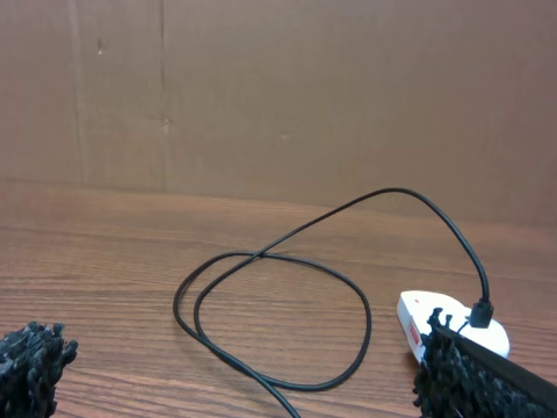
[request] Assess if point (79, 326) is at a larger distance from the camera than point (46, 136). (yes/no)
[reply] No
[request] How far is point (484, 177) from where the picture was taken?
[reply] ~62.7 cm
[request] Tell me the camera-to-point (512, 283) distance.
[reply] ~48.7 cm
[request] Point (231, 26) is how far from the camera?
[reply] ~53.4 cm
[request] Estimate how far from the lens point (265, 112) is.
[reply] ~58.4 cm
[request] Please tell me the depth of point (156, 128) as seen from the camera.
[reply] ~59.3 cm
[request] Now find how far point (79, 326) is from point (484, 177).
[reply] ~61.0 cm
